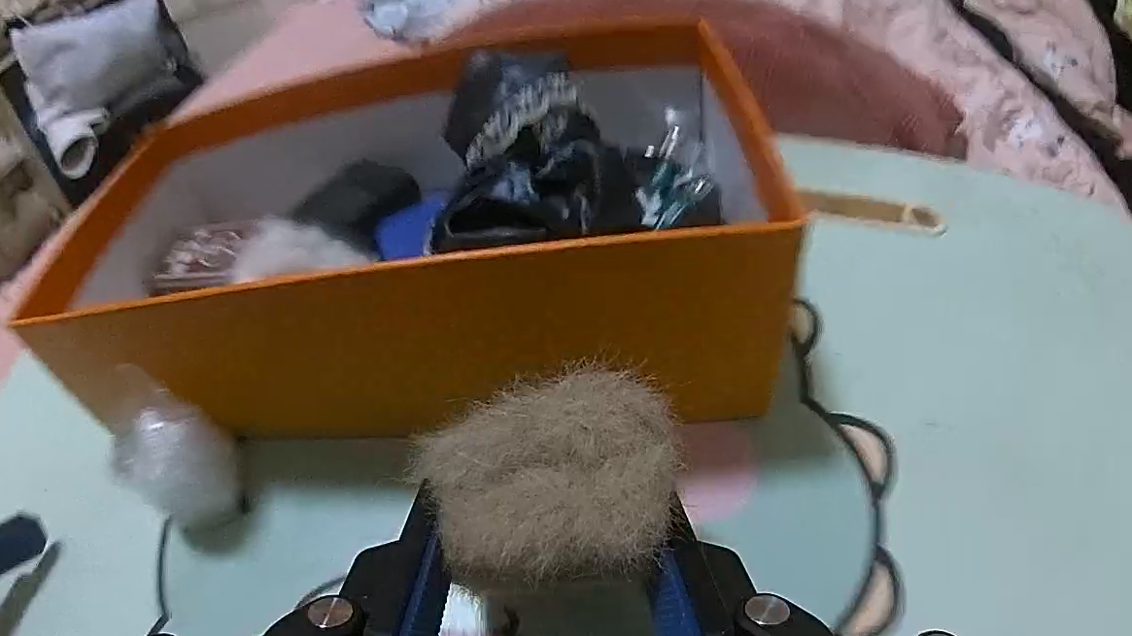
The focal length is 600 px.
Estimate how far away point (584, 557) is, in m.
0.09
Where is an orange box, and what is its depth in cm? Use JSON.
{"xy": [391, 347], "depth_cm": 13.4}
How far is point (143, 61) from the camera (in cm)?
119.9
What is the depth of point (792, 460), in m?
0.15
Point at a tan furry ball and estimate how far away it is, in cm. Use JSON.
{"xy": [553, 483], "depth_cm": 9.5}
